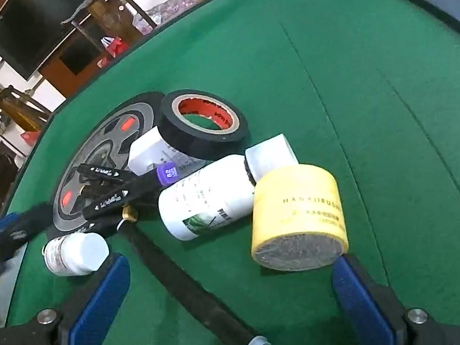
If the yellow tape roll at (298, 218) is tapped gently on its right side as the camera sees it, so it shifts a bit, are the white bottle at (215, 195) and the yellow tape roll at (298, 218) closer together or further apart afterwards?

closer together

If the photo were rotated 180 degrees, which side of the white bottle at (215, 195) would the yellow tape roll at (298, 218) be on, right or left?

left

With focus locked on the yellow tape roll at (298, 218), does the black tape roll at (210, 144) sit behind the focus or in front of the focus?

behind the focus

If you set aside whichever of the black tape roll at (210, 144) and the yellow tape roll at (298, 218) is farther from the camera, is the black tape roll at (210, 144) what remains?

no

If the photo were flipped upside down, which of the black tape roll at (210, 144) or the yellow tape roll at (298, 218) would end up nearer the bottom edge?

the black tape roll

